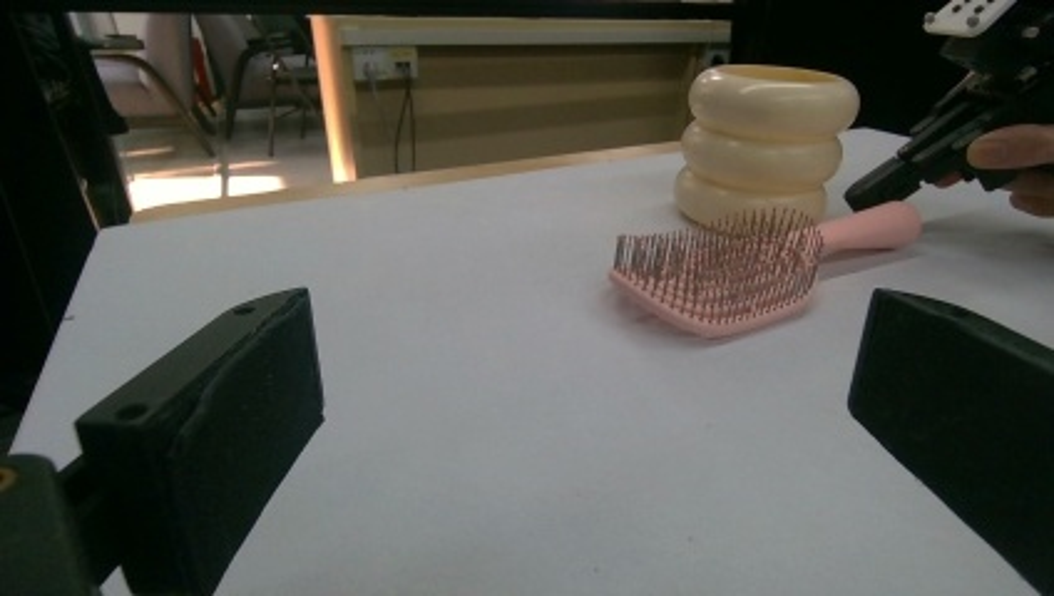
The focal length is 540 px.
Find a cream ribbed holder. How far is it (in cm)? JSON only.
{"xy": [774, 112], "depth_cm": 31.7}
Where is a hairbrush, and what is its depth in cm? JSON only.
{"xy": [719, 276], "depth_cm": 27.0}
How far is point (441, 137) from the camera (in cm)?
160.7
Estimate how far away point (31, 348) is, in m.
1.070
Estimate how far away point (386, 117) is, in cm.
151.6
